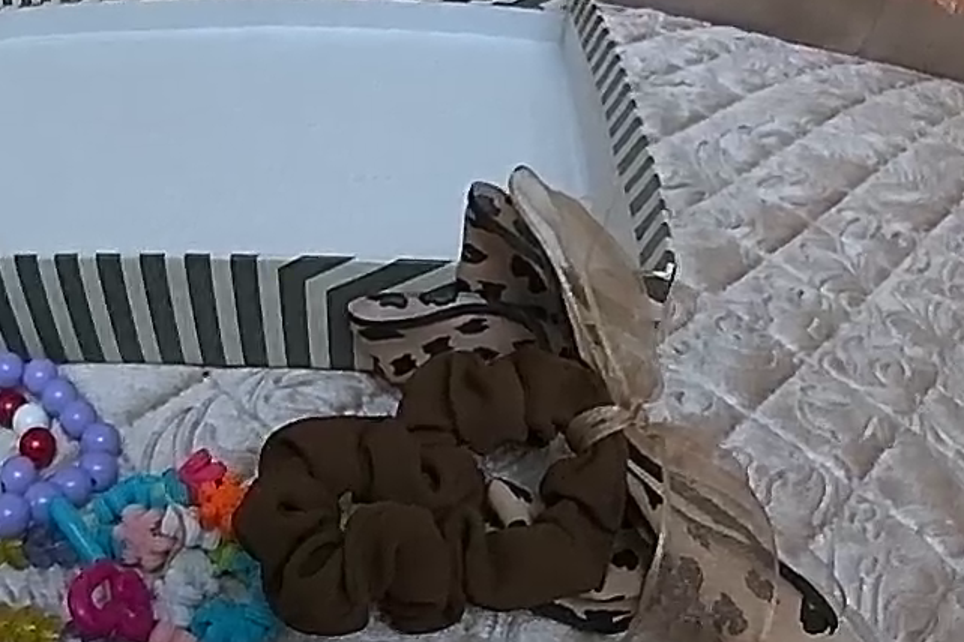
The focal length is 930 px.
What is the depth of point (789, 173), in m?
0.329
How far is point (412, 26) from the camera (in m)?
0.377
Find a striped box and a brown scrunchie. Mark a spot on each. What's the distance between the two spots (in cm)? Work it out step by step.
Striped box: pixel (198, 309), depth ≈ 21.5 cm
Brown scrunchie: pixel (365, 513), depth ≈ 16.0 cm
Gap across the image ≈ 6.7 cm
Depth gap = 21.5 - 16.0 = 5.5 cm
Straight-line distance = √(gap across the image² + depth gap²) = √(6.7² + 5.5²) = 8.7 cm
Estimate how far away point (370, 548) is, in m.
0.158
